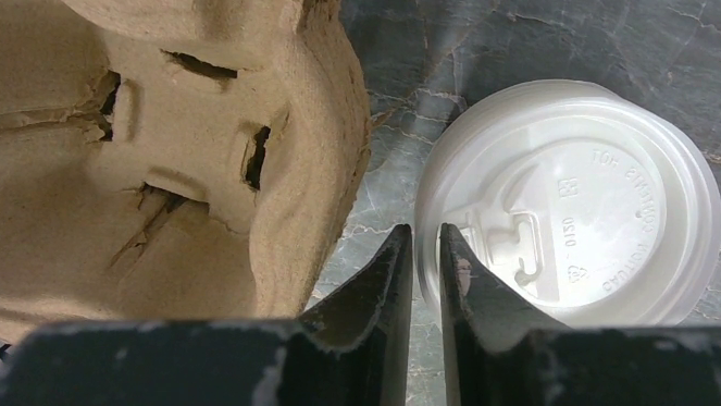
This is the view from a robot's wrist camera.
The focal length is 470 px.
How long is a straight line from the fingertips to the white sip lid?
About 48 mm.
